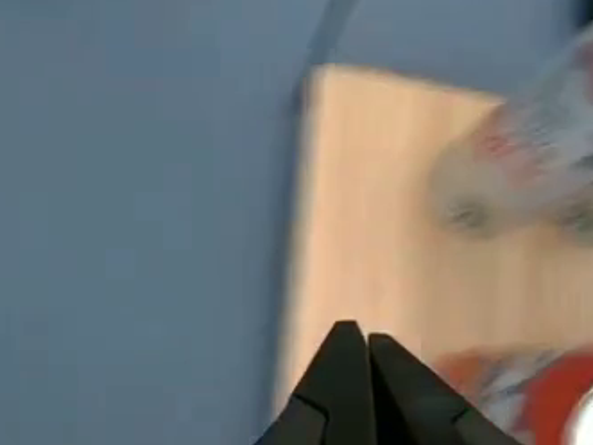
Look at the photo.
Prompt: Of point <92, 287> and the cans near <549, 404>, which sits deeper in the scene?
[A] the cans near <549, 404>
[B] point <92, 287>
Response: [B] point <92, 287>

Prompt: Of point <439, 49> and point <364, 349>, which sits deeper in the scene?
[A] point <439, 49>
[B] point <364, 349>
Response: [A] point <439, 49>

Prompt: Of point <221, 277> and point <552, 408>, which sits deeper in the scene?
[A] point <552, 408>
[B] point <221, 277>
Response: [B] point <221, 277>

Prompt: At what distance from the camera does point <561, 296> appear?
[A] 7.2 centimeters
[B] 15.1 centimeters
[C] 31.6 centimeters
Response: [C] 31.6 centimeters

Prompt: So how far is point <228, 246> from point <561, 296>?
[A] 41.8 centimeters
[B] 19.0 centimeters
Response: [B] 19.0 centimeters

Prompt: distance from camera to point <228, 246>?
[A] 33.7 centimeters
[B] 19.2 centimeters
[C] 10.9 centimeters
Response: [A] 33.7 centimeters

